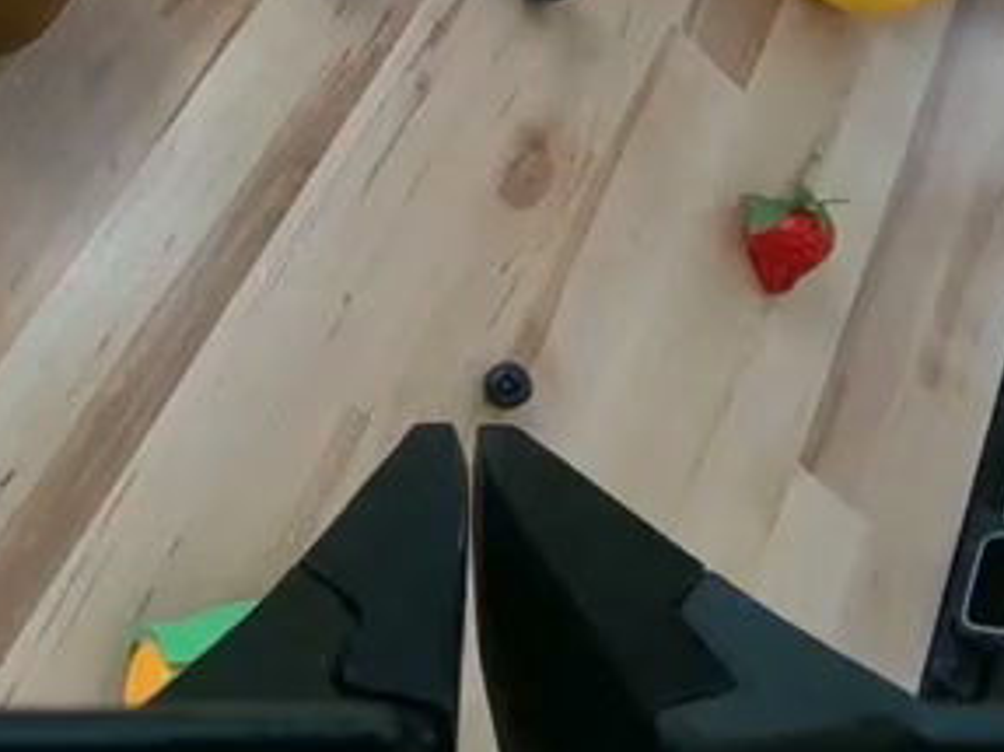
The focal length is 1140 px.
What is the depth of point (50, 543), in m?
0.30
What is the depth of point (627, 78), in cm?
43.9
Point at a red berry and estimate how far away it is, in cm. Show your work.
Location: (788, 225)
Endpoints: (746, 244), (834, 244)
Span in the image = 834 - 746 = 88 px
True span ≈ 3.3 cm
Distance = focal length · true span / span in the image = 1140 · 3.3 / 88 = 42.8 cm
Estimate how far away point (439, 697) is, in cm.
6.0
